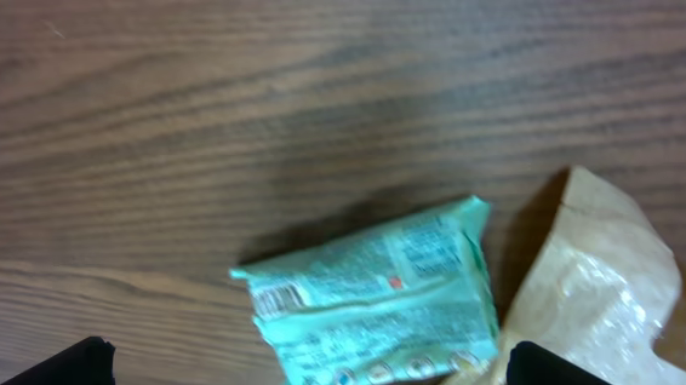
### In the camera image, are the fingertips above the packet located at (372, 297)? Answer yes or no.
No.

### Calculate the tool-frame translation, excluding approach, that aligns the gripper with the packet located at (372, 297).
Move the gripper 2.4 cm right and 3.7 cm down.

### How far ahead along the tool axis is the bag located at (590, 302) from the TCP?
About 4.4 cm along the axis.

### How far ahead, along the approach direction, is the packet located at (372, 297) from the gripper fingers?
Approximately 7.6 cm.

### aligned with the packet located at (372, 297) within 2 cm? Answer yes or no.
no

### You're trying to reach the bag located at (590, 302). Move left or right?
For the bag located at (590, 302), it's right.

